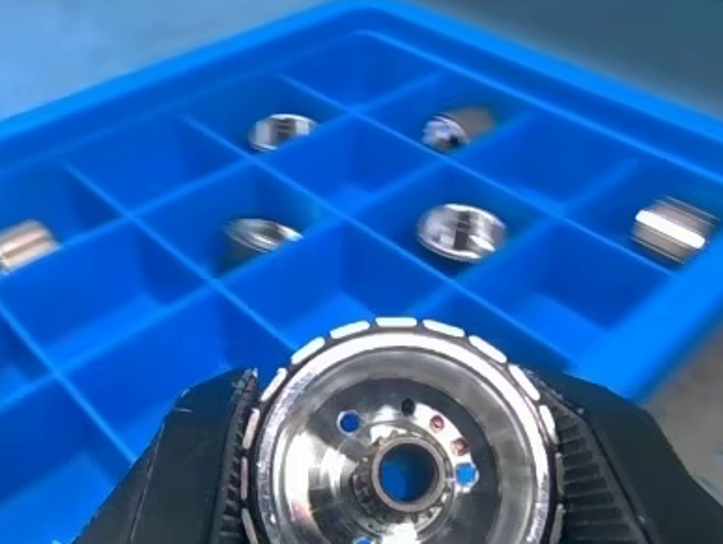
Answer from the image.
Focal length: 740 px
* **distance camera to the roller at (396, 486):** 8.4 centimeters
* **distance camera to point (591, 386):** 8.8 centimeters
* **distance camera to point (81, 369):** 22.3 centimeters
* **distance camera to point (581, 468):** 7.7 centimeters
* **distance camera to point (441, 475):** 8.3 centimeters
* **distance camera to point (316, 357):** 8.4 centimeters
